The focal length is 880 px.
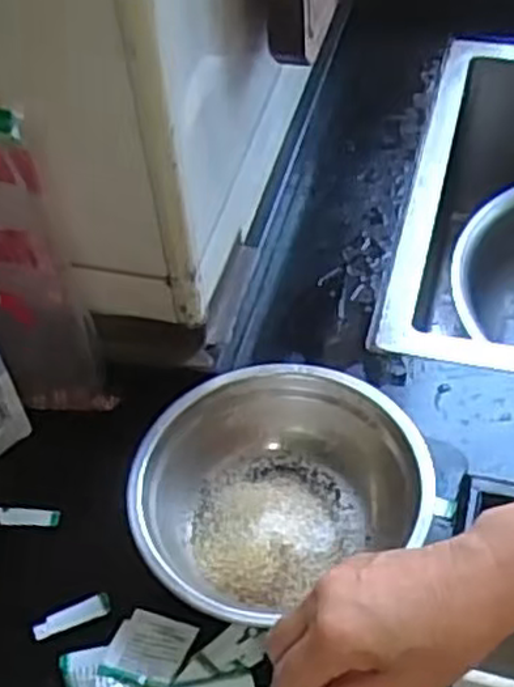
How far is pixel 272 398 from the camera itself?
58.9cm

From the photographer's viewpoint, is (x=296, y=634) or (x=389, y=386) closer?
(x=296, y=634)

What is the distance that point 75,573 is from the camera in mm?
772

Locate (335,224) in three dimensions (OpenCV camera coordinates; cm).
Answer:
(6.7, -9.7, 76.1)

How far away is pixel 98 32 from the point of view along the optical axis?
0.555m

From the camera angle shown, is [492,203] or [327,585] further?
[492,203]

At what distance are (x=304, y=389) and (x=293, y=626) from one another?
20.1cm

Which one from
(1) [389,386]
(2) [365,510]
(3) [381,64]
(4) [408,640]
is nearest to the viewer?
(4) [408,640]

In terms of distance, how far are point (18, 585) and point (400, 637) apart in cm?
47.0

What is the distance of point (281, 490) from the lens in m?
0.583

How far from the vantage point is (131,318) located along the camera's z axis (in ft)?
2.051

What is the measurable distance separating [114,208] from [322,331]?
0.200 metres

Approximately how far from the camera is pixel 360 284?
2.344 ft

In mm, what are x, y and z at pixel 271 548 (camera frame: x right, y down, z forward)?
(9, 129, 539)

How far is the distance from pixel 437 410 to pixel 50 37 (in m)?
0.352

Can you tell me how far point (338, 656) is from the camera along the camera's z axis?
1.295 ft

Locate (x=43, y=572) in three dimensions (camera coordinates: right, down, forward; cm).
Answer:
(-18.8, 20.4, 76.4)

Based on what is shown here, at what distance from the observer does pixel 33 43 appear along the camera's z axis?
575 millimetres

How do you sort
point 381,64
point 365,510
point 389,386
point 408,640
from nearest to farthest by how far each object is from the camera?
point 408,640 → point 365,510 → point 389,386 → point 381,64

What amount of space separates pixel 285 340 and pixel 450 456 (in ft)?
0.516

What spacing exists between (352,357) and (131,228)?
0.651 ft

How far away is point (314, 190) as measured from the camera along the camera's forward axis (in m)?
0.793
